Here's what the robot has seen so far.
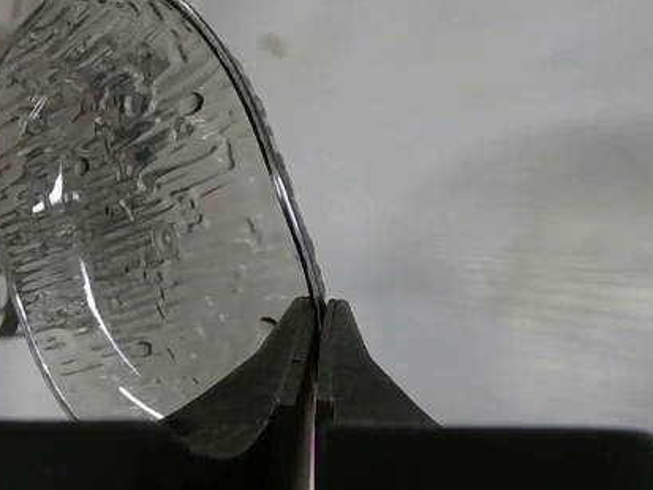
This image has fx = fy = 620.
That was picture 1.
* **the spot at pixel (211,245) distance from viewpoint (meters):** 0.17
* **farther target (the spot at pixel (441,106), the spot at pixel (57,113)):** spot at pixel (441,106)
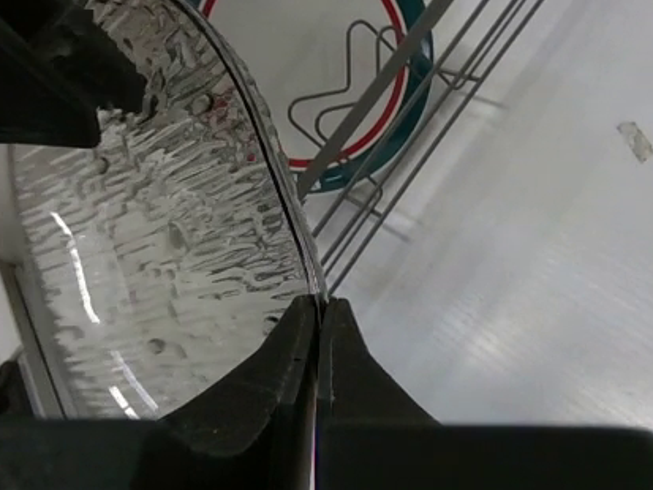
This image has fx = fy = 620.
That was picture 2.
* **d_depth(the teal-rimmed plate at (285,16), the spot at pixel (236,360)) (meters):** 0.22
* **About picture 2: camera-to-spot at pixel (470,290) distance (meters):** 0.36
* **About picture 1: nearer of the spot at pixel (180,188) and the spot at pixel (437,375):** spot at pixel (180,188)
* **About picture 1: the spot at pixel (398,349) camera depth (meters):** 0.28
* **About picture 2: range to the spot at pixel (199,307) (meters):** 0.18
